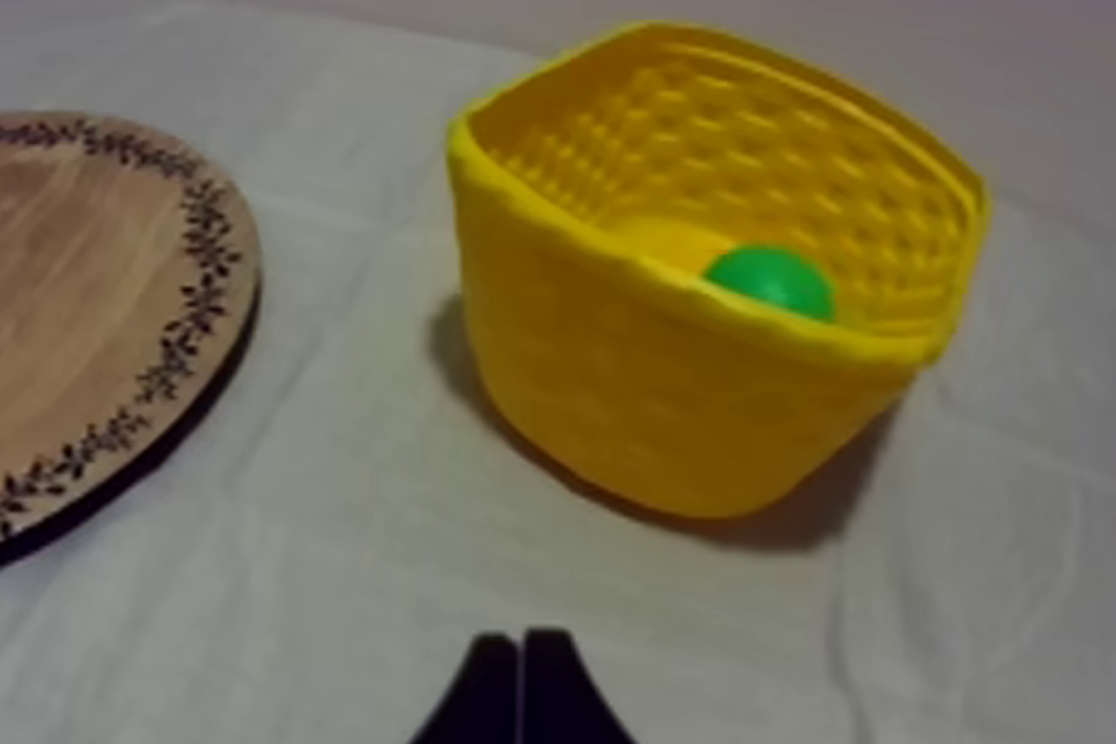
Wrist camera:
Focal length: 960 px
Tell me how wide the basket at (652, 383) is. Give it in cm.
Answer:
16.3
